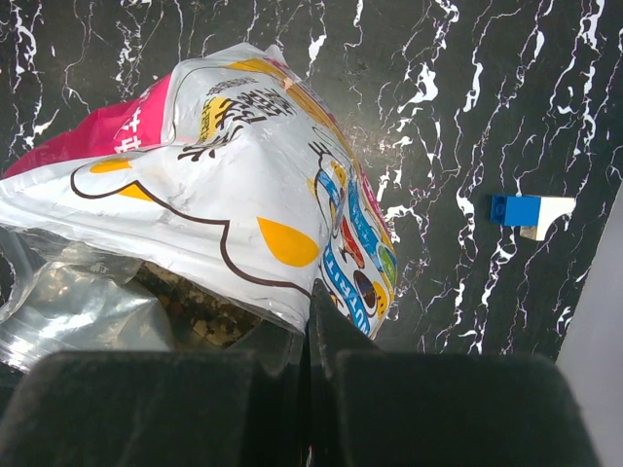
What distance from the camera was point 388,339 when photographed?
18.33 inches

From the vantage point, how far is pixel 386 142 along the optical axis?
0.421 meters

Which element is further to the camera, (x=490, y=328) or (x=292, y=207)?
(x=490, y=328)

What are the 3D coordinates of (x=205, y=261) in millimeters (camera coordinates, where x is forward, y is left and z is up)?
(111, 31, -7)

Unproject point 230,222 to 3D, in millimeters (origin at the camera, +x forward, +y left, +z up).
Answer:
(119, 26, 5)

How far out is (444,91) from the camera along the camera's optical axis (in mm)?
415

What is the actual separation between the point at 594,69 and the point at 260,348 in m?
0.514

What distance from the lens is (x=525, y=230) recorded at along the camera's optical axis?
0.441 meters

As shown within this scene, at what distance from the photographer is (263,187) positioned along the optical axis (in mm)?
129

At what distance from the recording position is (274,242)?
0.119m

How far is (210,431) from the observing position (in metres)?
0.029

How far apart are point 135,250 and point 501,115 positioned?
16.99 inches

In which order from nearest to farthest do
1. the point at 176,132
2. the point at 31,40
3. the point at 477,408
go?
the point at 477,408 < the point at 176,132 < the point at 31,40

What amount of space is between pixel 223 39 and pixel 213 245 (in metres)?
0.351

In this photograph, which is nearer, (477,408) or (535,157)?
(477,408)

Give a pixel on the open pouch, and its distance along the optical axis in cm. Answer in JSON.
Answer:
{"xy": [244, 184], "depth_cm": 12.8}

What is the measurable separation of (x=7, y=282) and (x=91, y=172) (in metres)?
0.409

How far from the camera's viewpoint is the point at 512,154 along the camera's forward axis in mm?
432
